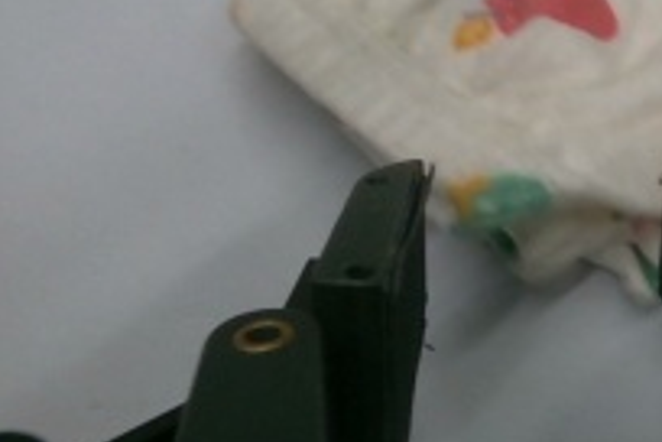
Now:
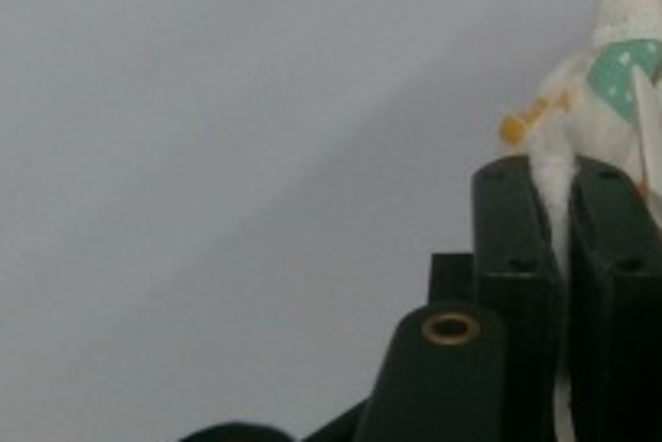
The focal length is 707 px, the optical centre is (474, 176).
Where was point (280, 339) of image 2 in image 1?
out of view
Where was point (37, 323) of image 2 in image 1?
out of view
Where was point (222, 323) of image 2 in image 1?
out of view
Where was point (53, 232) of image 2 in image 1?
out of view
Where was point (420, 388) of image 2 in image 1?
on the gripper
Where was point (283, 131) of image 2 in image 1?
out of view
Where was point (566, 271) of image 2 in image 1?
on the gripper
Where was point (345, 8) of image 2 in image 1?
out of view
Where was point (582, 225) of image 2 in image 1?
on the gripper
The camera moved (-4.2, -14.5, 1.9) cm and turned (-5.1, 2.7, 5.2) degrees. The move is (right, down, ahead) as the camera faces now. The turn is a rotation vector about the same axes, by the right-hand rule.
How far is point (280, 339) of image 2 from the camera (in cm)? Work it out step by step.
Match in image 1: out of view, so can't triangulate
Depth ≈ 16.9 cm
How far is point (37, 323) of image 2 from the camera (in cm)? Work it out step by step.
Match in image 1: out of view, so can't triangulate
Depth ≈ 16.9 cm
